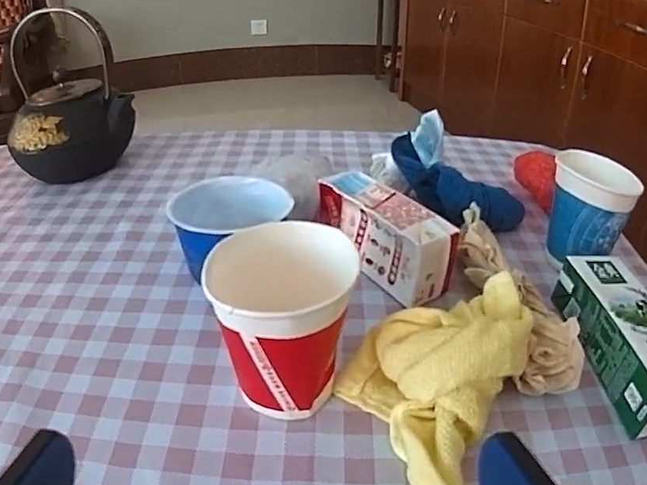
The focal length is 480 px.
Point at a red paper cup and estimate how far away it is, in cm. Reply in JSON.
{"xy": [278, 284], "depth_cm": 21.3}
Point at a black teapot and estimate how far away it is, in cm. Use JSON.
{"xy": [73, 129], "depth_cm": 43.4}
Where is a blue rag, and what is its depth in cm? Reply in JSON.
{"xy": [440, 185], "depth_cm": 34.1}
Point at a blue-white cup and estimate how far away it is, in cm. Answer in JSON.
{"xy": [597, 192], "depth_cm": 27.3}
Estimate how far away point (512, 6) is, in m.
1.201
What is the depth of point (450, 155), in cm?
50.6
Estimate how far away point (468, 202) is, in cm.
33.9
